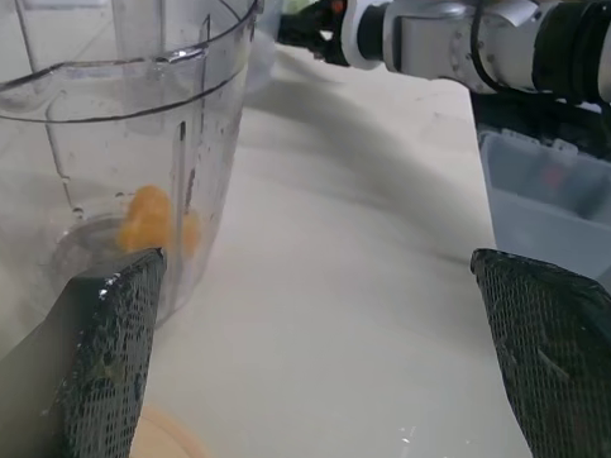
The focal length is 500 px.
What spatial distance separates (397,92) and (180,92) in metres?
0.403

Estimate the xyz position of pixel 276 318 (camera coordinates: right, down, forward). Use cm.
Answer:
(-1.7, 5.2, 29.2)

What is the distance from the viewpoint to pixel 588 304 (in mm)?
72

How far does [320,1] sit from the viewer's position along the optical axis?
0.425m

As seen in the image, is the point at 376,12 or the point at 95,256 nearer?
the point at 95,256

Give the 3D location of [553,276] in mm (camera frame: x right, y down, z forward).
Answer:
(38, 7, 79)

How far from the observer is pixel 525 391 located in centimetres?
8.2

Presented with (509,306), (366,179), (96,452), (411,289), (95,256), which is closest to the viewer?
(96,452)

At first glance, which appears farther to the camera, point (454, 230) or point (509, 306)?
point (454, 230)

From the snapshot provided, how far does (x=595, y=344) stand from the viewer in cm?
6.6

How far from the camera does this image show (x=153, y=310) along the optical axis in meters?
0.092

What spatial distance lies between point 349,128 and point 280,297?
0.203 meters

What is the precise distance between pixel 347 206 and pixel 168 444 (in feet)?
0.721

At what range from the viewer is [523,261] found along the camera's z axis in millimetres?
85

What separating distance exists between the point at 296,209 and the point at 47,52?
0.190 meters

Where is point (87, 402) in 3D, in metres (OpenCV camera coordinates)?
(-0.026, 0.021, 0.059)

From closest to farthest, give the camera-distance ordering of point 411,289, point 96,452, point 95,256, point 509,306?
point 96,452, point 509,306, point 95,256, point 411,289

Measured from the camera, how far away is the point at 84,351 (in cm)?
5.9

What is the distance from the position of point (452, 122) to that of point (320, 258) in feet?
0.801

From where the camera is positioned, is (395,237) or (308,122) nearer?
(395,237)

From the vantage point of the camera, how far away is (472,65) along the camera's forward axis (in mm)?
353

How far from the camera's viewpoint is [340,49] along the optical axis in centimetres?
42.5

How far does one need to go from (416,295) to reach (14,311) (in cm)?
23.8
